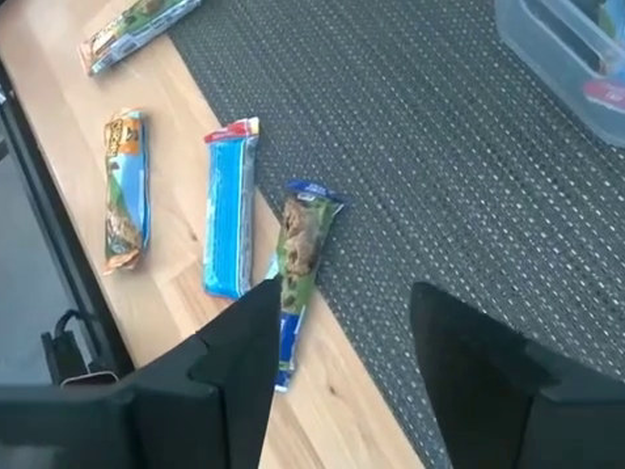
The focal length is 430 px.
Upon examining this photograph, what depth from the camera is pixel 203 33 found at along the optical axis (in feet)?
1.116

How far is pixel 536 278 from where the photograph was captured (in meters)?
0.234

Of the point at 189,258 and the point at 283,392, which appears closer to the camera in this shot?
the point at 283,392

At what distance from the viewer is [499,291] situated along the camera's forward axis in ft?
0.782

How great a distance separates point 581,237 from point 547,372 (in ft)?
0.659

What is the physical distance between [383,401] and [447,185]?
0.134 metres

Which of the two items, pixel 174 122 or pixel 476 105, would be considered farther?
pixel 174 122

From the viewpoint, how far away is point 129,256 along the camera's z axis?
1.019 ft

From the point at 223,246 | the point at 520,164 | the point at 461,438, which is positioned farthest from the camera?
the point at 223,246

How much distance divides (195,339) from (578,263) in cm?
22.4

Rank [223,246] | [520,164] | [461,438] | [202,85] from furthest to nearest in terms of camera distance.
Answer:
[202,85], [223,246], [520,164], [461,438]

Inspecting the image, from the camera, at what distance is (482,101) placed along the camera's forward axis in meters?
0.259

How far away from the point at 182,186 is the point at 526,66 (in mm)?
245

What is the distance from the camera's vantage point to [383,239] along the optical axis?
0.872 ft

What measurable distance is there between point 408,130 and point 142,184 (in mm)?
204

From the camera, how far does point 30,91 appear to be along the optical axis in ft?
1.314

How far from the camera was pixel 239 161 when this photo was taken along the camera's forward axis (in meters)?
0.291

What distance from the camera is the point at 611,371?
215mm

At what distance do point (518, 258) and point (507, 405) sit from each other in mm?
192

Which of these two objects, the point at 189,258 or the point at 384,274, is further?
the point at 189,258

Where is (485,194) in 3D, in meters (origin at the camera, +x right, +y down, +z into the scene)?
(0.101, -0.023, 0.250)

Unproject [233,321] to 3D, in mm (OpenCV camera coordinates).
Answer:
(-15, 17, 83)

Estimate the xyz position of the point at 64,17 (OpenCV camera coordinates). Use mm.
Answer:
(-236, -207, 400)
